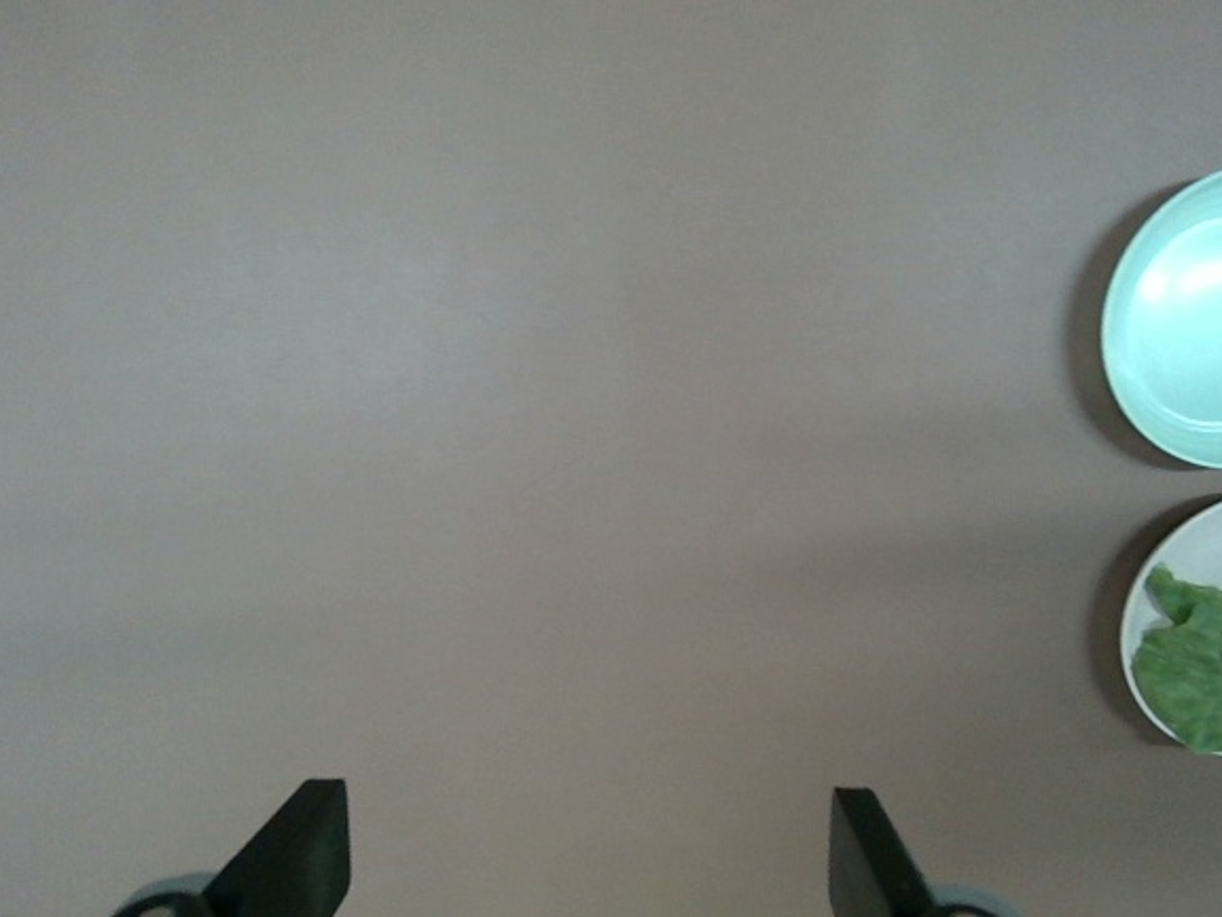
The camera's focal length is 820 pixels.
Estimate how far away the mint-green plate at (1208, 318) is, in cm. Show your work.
True span: about 18.8 cm
Opposite edges: (1207, 176), (1207, 464)
Span in pixels = 464 - 176 = 288 px
Depth = focal length * true span / span in pixels = 820 * 18.8 / 288 = 53.5 cm
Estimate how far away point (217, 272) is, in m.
0.56
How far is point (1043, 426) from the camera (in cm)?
57.8
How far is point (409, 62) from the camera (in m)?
0.54
